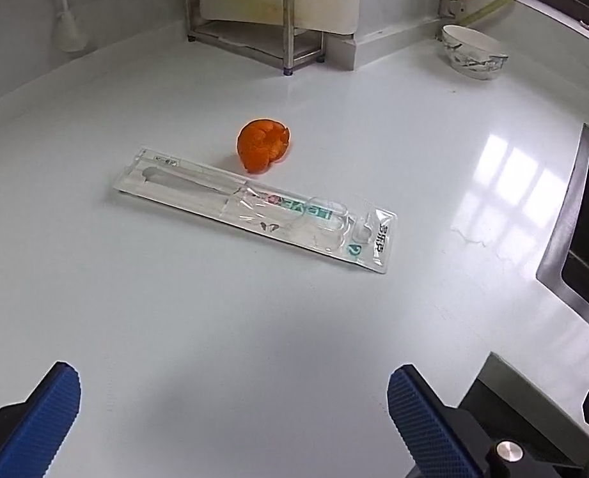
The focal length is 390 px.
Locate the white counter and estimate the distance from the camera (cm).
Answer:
(171, 341), 23.6 cm

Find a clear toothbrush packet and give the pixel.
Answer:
[258, 207]

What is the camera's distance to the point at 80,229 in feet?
0.955

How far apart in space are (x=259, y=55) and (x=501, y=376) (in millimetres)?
479

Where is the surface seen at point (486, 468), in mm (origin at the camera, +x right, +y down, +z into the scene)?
(43, 47, 66)

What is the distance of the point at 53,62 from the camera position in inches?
16.73

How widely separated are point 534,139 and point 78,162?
0.560m

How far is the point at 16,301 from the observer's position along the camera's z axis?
240mm

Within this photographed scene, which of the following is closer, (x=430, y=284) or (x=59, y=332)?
(x=59, y=332)

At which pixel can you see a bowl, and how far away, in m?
(473,52), 0.502 m

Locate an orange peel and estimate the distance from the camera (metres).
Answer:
(264, 144), 0.333 metres

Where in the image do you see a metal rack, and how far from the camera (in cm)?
[288,16], 42.6 cm

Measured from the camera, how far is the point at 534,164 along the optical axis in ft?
1.343

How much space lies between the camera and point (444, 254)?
0.993 feet

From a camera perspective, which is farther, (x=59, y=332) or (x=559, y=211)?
(x=559, y=211)

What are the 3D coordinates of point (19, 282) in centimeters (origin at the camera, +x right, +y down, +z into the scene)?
(-21.4, 3.3, 25.1)

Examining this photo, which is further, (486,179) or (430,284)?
(486,179)

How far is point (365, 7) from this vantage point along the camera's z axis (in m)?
0.474

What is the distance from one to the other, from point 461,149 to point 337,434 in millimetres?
332

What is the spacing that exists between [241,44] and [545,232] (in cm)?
45.4

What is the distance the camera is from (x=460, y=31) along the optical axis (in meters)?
0.559

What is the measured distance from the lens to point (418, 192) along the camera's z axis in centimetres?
34.9
